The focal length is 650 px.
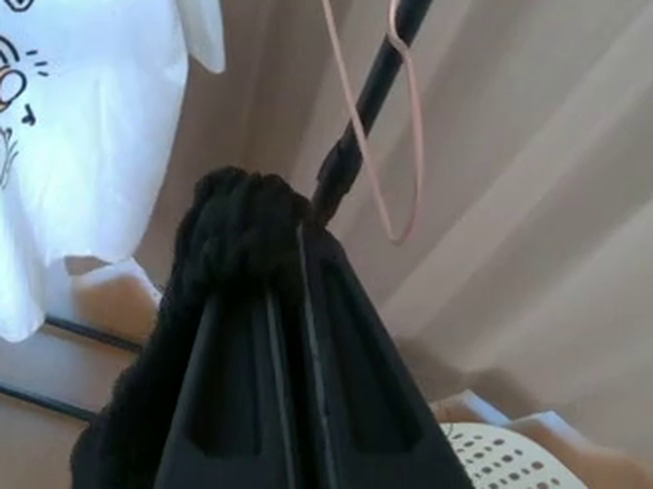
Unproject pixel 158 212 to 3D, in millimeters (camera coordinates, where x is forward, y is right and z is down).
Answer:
(1176, -312, -60)

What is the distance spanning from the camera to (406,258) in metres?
1.084

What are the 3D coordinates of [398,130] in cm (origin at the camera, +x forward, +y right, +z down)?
(87.2, 8.8, -14.6)

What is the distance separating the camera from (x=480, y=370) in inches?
53.21

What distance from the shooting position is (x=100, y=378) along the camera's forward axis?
1244 mm

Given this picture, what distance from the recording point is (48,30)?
0.609 meters

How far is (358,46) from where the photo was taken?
2.454 feet

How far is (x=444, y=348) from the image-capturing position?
1.310 meters

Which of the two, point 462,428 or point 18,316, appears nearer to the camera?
point 18,316

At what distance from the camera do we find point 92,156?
31.40 inches

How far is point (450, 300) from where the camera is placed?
45.52 inches

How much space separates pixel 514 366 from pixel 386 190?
538 mm

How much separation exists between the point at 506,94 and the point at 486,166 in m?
0.113

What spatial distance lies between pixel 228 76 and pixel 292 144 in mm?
130

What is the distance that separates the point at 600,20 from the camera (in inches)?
26.91

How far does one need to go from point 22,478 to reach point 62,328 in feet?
1.011

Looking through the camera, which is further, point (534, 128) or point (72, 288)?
point (72, 288)

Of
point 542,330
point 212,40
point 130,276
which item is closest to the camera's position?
point 212,40

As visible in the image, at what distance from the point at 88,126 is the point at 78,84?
7.5 centimetres

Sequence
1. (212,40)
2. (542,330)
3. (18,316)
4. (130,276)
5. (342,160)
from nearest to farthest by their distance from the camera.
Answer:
(342,160) < (212,40) < (18,316) < (542,330) < (130,276)

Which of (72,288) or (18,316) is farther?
(72,288)

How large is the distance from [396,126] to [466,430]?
60.3 cm

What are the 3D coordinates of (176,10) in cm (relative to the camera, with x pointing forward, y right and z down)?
(62.9, -14.7, -22.8)
